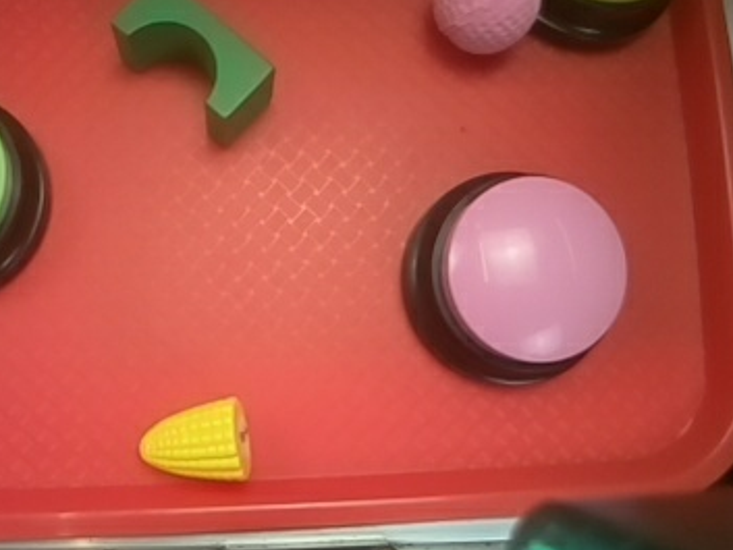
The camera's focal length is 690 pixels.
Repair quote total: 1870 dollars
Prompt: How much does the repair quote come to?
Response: The repair quote comes to 1870 dollars.

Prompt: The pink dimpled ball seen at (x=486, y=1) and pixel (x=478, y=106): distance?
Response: About 4.4 cm apart.

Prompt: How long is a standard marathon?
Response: A standard marathon is about 42.2 kilometres, or 26.2 miles, long.

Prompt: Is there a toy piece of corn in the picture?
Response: Yes, a yellow toy piece of corn is lying near the bottom edge of the tray.

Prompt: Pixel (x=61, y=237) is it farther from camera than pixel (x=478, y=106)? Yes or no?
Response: no

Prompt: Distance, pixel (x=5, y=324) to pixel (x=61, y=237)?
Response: I get 4.5 cm.

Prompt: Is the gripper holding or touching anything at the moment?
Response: No, it doesn't appear to be holding or touching anything; only a dark, blurry shape that may be part of it shows at the bottom right.

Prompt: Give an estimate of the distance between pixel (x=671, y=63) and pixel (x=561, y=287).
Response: It's about 13.9 cm.

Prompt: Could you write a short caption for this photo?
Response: Colourful toys and round push buttons are scattered across a textured tray.

